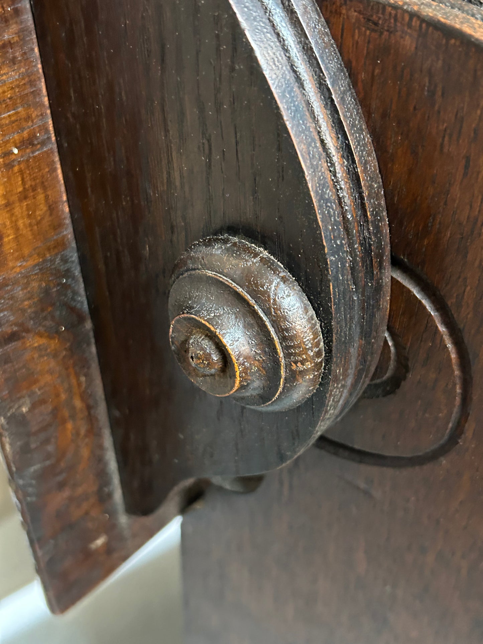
### What depth would a depth sensor at the camera report for the carved wooden rosette at (244, 326)? [inches] A rough figure will do. Answer in JSON.
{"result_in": 10}

### Tell me if the spot at pixel (370, 453) is beyond 30 inches from the camera. Answer in JSON.
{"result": false}

### For this image, determine the depth of the spot at pixel (49, 145). [inches] A rough figure will do. Answer in JSON.
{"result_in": 12}

### How far is the spot at pixel (452, 326) from me, looking through this camera? [inches] A rough figure will do. Answer in JSON.
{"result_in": 11}

### I'd like to know the distance between the carved wooden rosette at (244, 326) and the spot at pixel (452, 326). [inches] A rough figure will do. Answer in JSON.
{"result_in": 3}

